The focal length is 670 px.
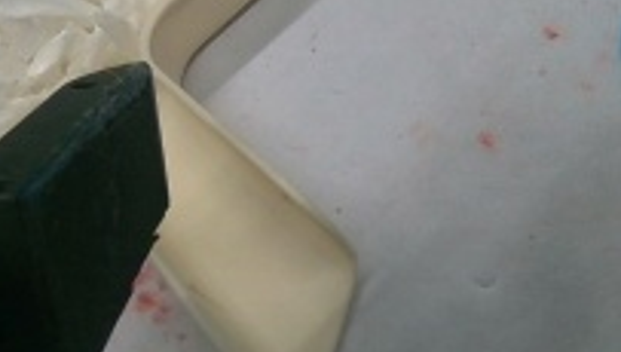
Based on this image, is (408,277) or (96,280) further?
(408,277)

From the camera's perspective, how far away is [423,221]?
131 millimetres

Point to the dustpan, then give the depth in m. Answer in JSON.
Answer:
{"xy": [252, 243], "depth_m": 0.141}

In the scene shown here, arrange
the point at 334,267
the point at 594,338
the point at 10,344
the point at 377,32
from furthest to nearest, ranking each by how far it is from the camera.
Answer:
the point at 377,32 → the point at 334,267 → the point at 594,338 → the point at 10,344

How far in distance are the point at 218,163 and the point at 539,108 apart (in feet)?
0.230

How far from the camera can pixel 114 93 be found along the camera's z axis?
9.7 cm

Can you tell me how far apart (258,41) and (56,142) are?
90 mm

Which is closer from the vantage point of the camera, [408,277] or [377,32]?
[408,277]

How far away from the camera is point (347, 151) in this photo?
143mm

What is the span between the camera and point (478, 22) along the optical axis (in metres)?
0.147

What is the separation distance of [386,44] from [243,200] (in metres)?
0.049

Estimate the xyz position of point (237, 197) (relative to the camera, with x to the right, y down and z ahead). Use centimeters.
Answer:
(-1.6, 0.5, 14.6)

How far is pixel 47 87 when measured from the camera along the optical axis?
162 mm

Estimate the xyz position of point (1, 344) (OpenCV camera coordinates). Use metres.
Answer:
(-0.034, 0.019, 0.078)

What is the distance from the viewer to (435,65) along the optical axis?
0.479 ft

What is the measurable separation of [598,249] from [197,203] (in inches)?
3.28

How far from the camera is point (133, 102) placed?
3.87 inches

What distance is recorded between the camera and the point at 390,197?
5.32 inches
